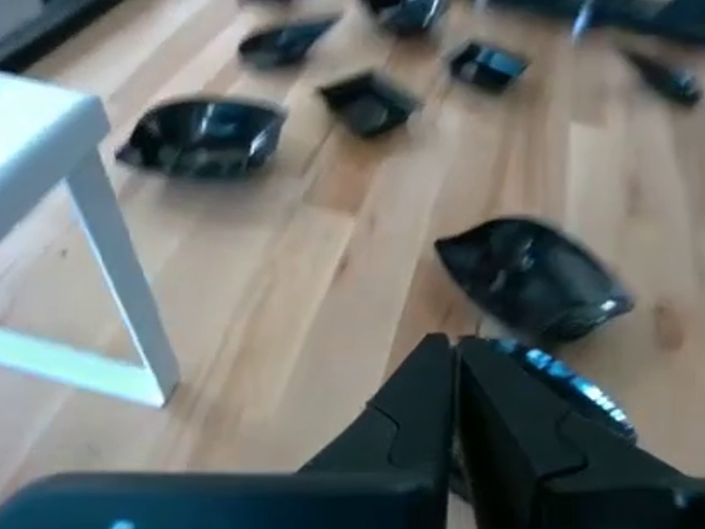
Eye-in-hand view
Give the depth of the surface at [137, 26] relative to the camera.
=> Approximately 502 millimetres.
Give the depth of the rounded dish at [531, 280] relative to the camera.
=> Approximately 300 millimetres.
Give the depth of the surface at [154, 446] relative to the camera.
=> Approximately 253 millimetres.
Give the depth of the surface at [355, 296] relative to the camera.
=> Approximately 315 millimetres.
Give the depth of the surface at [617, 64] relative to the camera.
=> Approximately 525 millimetres.
